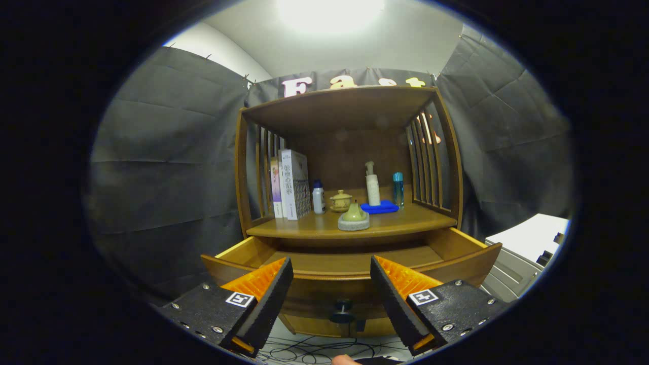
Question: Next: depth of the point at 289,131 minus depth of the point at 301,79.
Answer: -0.529 m.

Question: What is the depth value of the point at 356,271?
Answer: 0.337 m.

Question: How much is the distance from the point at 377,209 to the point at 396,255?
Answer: 0.180 m.

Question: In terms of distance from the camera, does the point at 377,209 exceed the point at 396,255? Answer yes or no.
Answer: Yes.

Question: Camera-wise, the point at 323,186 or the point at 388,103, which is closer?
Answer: The point at 388,103.

